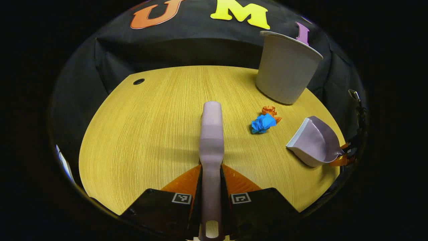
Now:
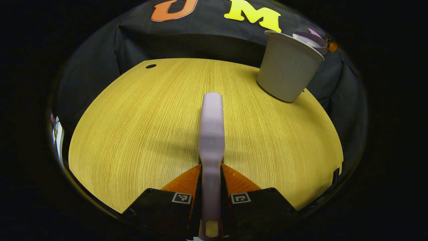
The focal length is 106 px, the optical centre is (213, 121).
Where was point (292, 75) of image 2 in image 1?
[292, 79]
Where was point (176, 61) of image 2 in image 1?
[166, 72]
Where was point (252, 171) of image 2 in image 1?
[274, 181]
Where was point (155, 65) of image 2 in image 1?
[143, 79]
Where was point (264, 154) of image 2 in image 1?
[280, 163]
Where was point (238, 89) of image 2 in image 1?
[242, 99]
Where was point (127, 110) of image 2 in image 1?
[131, 143]
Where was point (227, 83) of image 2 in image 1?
[230, 94]
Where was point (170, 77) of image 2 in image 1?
[166, 94]
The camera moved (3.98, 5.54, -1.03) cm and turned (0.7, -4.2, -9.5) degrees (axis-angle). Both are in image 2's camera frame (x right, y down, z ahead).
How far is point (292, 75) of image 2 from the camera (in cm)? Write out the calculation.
In image 1: (292, 79)
Lens distortion: too large to triangulate
Depth by eye ≈ 21.1 cm
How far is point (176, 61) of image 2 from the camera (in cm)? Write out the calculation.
In image 1: (166, 72)
Lens distortion: too large to triangulate
Depth by eye ≈ 39.3 cm
